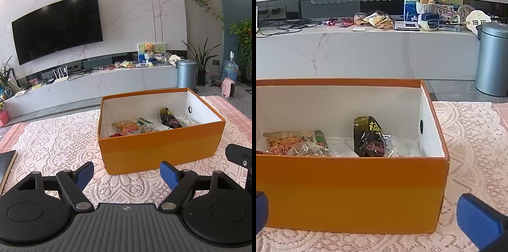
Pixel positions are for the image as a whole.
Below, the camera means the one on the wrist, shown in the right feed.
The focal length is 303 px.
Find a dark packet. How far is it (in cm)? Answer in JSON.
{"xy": [368, 137], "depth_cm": 46.9}
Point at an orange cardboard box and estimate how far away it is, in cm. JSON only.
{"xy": [324, 191], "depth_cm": 31.5}
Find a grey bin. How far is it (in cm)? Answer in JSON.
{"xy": [496, 58], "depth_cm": 155.5}
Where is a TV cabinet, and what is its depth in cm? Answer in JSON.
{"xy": [308, 58], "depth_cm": 177.4}
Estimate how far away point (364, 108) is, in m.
0.495
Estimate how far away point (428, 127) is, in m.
0.412
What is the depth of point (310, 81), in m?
0.478
